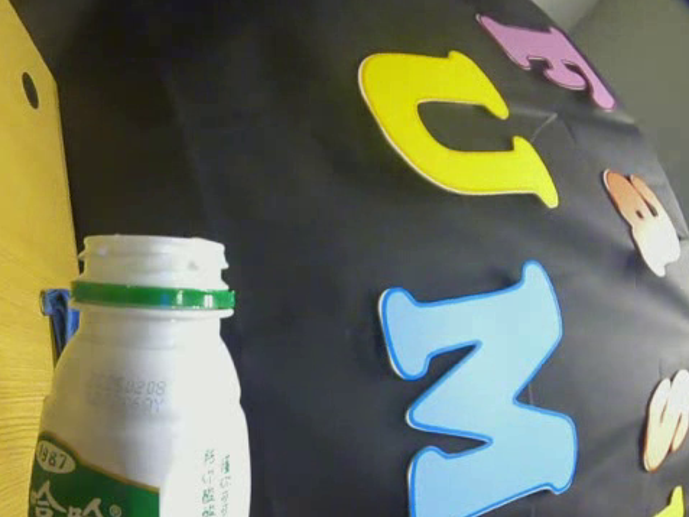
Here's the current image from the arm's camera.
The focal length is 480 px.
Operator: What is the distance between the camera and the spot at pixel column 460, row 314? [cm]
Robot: 55.6 cm
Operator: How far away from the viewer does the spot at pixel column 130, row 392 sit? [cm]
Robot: 7.9 cm
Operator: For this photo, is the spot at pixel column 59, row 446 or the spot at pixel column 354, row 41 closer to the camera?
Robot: the spot at pixel column 59, row 446
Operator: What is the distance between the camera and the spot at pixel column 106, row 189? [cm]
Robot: 51.5 cm
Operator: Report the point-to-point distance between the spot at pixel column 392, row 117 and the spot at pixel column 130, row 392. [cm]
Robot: 61.8 cm
